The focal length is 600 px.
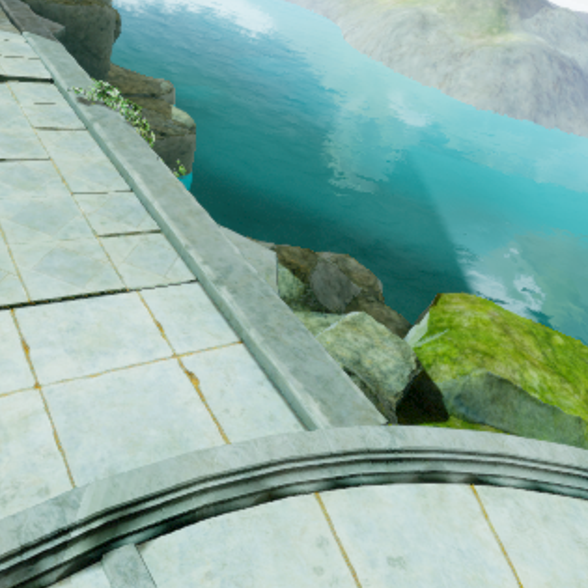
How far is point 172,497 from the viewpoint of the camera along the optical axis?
14.6ft

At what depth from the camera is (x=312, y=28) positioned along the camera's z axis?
55.5 m

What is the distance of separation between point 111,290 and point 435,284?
29.4 m

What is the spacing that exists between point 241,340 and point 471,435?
2340 millimetres

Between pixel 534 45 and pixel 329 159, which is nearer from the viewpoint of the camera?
pixel 329 159

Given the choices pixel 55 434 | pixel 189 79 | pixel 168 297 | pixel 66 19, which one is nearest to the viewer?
pixel 55 434

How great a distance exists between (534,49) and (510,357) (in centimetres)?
3860

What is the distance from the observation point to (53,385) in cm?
514

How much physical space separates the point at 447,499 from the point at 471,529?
27cm

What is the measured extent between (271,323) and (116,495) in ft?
8.28

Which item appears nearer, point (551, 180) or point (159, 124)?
point (159, 124)

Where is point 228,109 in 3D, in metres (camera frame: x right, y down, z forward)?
(-4.69, -13.29, 40.78)

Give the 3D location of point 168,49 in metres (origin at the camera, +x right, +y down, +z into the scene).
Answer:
(-11.89, -23.30, 53.02)

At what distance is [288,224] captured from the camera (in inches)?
1416

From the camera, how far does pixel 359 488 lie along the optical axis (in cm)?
524

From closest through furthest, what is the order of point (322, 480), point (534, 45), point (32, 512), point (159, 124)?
point (32, 512) → point (322, 480) → point (159, 124) → point (534, 45)

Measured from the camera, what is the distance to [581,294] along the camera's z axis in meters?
34.2

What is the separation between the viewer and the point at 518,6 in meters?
46.3

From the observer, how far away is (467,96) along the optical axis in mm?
41007

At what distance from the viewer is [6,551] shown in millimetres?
3761

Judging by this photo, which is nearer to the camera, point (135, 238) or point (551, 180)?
point (135, 238)

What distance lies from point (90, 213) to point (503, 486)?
5326mm

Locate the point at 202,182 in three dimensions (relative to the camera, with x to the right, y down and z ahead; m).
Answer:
(-5.10, -6.32, 32.16)
